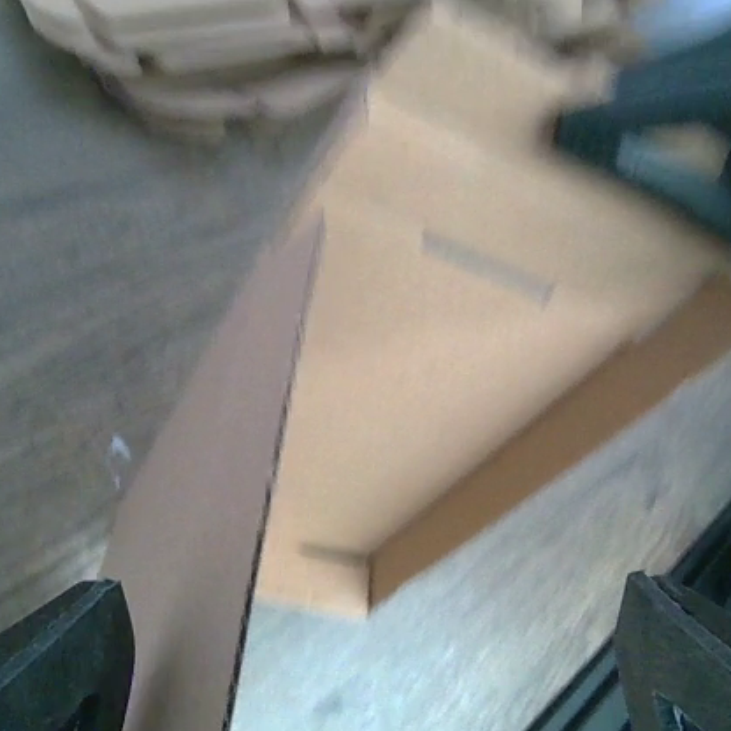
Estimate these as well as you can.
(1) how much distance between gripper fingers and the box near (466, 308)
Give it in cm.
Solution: 14.0 centimeters
